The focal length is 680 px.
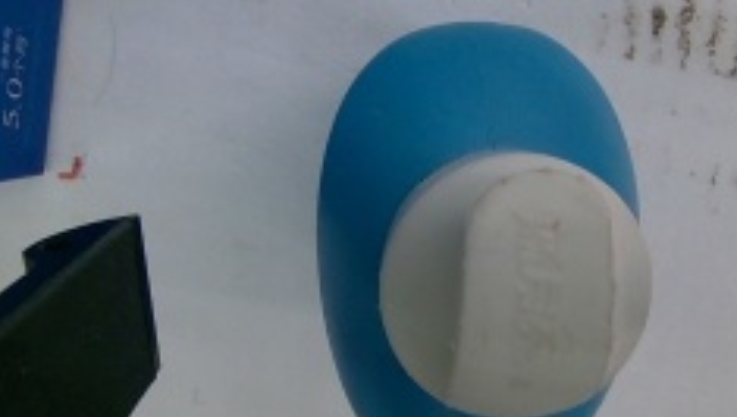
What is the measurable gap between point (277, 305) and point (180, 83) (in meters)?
0.094

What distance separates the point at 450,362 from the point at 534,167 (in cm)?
2.4

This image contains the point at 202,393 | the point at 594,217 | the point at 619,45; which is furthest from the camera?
the point at 202,393

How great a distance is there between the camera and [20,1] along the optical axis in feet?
0.754

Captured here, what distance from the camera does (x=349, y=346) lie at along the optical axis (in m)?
0.108

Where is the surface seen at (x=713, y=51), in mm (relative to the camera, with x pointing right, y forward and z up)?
(135, 258, 61)

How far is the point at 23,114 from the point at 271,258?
10.1cm

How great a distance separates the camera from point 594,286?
2.72 inches

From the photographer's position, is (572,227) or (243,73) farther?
(243,73)

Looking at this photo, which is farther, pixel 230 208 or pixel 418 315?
pixel 230 208

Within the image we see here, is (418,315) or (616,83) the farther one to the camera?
(616,83)

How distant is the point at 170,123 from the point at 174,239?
0.045m

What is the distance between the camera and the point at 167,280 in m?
0.275

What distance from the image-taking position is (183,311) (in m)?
0.277

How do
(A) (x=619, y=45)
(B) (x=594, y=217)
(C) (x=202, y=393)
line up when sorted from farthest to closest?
(C) (x=202, y=393)
(A) (x=619, y=45)
(B) (x=594, y=217)

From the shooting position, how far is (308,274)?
0.274 m

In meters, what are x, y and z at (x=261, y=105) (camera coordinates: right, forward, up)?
(-0.040, 0.265, 0.039)

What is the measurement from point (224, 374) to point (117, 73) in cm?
12.5

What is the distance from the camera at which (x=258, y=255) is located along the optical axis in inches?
10.76

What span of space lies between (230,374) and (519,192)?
0.235 m

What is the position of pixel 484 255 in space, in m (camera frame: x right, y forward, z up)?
(0.012, 0.069, -0.005)

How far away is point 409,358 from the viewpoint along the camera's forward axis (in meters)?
0.080

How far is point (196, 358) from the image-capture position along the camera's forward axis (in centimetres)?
28.0
